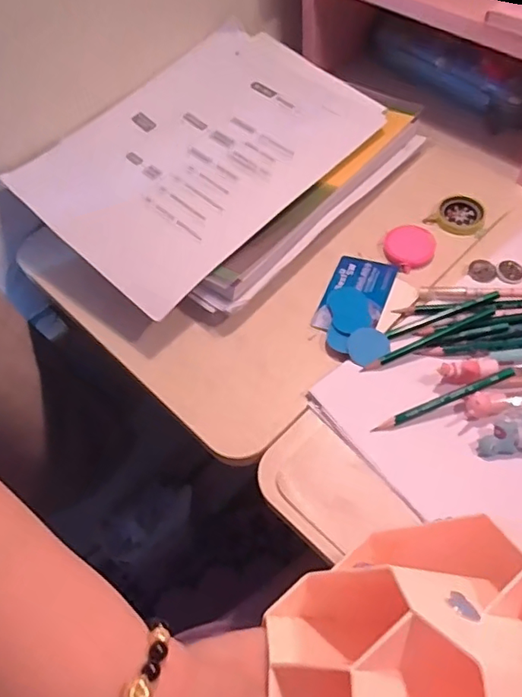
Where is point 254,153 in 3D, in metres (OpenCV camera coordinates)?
(-0.006, -0.183, 0.497)

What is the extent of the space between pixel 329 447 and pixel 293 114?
330 mm

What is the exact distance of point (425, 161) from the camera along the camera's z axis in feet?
1.814

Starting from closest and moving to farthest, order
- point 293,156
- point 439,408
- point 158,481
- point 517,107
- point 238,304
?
point 439,408 → point 238,304 → point 293,156 → point 517,107 → point 158,481

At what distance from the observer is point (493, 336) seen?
416 millimetres

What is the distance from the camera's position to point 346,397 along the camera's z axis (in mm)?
410

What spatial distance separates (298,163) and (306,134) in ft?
0.131

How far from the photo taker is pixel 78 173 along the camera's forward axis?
48.1 cm

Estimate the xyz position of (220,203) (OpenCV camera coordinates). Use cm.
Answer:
(-3.5, -12.8, 46.8)

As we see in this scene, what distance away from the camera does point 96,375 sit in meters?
0.650

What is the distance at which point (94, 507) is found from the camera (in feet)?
3.057

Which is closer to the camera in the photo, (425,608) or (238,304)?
(425,608)

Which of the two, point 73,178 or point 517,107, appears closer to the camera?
point 73,178

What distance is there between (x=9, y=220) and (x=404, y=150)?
1.302 ft

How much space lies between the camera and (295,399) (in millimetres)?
417

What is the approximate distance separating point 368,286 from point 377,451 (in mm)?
154

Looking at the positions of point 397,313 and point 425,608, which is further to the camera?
point 397,313

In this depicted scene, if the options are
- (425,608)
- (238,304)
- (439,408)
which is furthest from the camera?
(238,304)

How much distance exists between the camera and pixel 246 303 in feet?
1.532

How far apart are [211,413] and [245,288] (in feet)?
0.358

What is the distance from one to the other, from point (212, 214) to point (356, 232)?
140 millimetres

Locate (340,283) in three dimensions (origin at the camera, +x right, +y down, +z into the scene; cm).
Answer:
(7.1, -5.8, 47.2)

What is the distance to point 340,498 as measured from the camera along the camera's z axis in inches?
14.56
